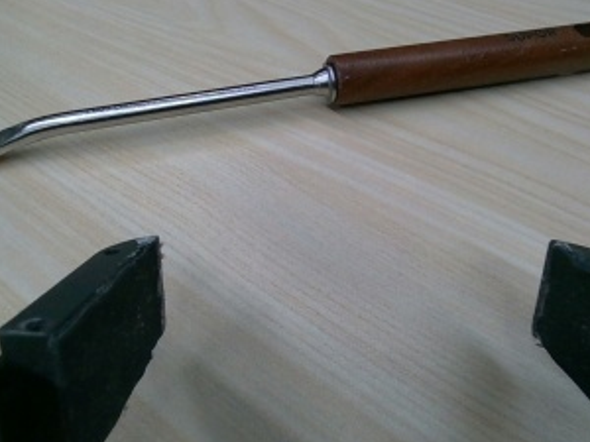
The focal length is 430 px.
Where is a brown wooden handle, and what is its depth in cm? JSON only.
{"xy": [447, 65], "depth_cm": 15.4}
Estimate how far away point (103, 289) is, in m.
0.065
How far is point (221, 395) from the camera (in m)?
0.102
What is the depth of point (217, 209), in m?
0.132
